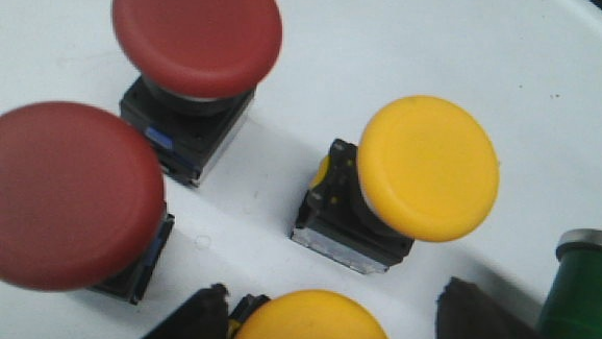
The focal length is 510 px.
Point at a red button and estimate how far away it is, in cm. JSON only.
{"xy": [81, 187], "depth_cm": 10.2}
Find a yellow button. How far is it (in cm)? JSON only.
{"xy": [429, 176], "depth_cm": 12.7}
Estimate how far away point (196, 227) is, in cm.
18.1
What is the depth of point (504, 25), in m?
0.249
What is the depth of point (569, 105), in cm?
24.9
